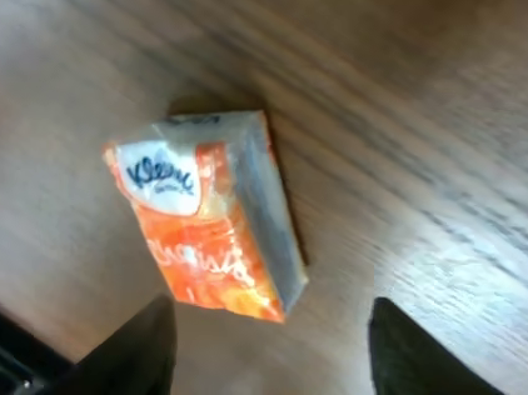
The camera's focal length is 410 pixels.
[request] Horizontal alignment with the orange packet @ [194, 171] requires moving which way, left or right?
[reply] Left
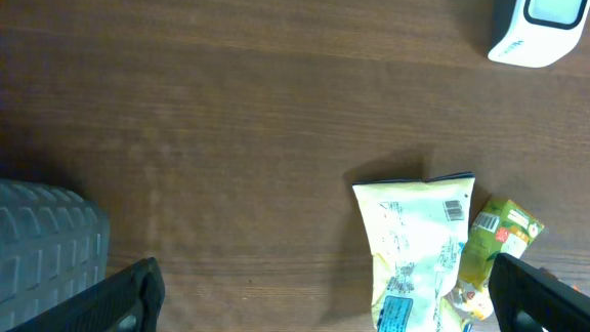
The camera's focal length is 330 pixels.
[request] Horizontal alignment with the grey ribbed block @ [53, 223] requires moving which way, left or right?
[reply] Left
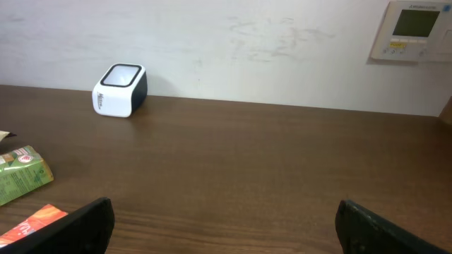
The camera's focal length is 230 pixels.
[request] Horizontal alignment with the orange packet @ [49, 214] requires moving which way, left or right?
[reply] Left
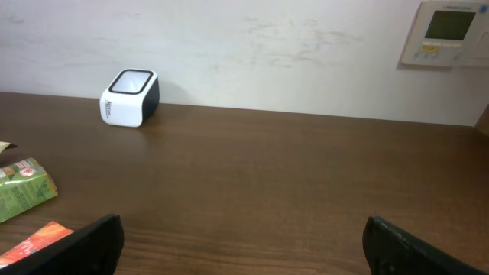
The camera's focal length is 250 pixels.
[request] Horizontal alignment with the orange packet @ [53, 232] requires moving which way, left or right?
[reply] Left
